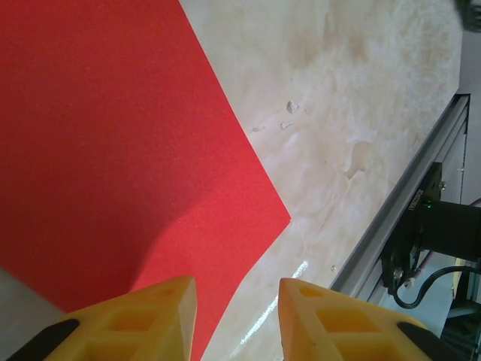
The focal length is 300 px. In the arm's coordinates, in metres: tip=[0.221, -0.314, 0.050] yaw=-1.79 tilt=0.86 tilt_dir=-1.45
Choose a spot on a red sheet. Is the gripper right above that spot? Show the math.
Red sheet: pixel (136, 186)
Spot straight below the gripper: (171, 256)
Error right in the image ≈ -0.013 m
Error up in the image ≈ 0.030 m
Image right, in the arm's axes = (cos(yaw), sin(yaw)) = (cos(-1.79), sin(-1.79)) = (-0.217, -0.976)
Image up, in the arm's axes = (-sin(yaw), cos(yaw)) = (0.976, -0.217)
Move = error right · image right + error up · image up = -0.013 · (-0.217, -0.976) + 0.030 · (0.976, -0.217) = (0.032, 0.006) m
Target = tip + move = (0.221, -0.314) + (0.032, 0.006) = (0.253, -0.308) m
Distance to move = √(0.032² + 0.006²) = 0.033 m
Lined up (within 0.02 m)? 0.033 ≥ 0.02, so no
